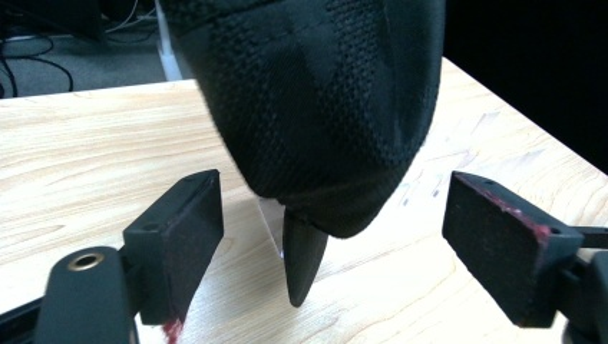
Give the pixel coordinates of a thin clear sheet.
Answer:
(268, 218)

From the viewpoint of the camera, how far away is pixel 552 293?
68 millimetres

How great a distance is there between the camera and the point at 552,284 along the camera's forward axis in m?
0.07
